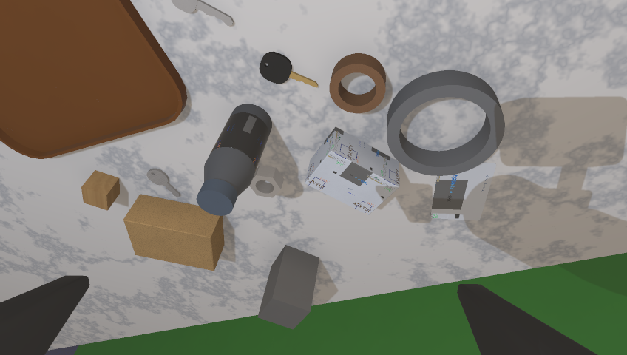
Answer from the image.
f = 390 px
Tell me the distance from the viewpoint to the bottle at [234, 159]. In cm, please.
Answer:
Somewhere near 32.5 centimetres.
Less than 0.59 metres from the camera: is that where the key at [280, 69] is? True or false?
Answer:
true
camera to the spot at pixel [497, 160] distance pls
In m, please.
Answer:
I'd estimate 0.382 metres.
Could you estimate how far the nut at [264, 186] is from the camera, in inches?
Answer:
About 17.6 inches from the camera.
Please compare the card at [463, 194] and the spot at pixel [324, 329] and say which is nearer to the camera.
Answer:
The card at [463, 194] is nearer.
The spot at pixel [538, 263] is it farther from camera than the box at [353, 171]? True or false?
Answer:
true
